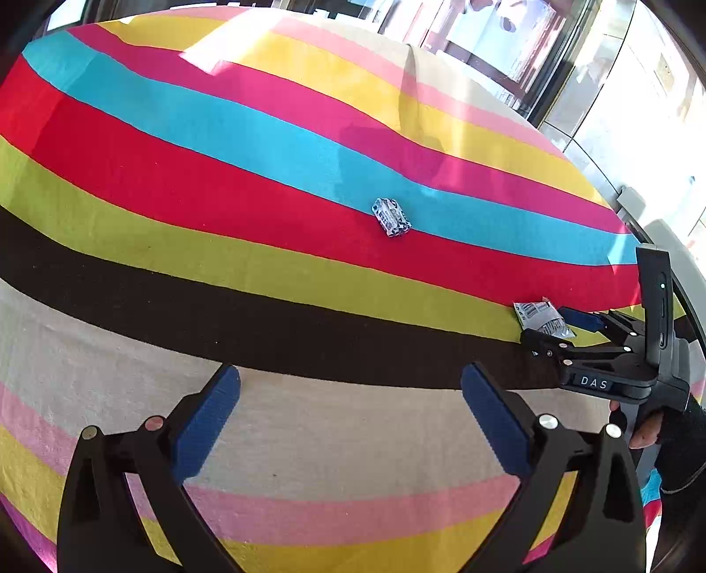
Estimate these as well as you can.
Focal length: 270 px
The depth of the small blue-and-white wrapped candy seen at (392, 217) is 22.7 centimetres.
The small blue-and-white wrapped candy seen at (392, 217) and the striped cloth seen at (265, 132) sit about 13.3 centimetres from each other.
In this photo, of the striped cloth seen at (265, 132) and the spot at pixel (557, 233), the more distant one is the spot at pixel (557, 233).
The range from the camera to the spot at pixel (158, 146) is 14.8 centimetres.
From where the picture was taken, the spot at pixel (422, 224) is about 25.3 centimetres away.
From the viewpoint of this photo, the spot at pixel (574, 255) is 26.5 centimetres away.
The picture puts the spot at pixel (553, 219) at a depth of 27.2 centimetres.
Seen from the camera, the spot at pixel (354, 392) lies at a depth of 12.8 centimetres.
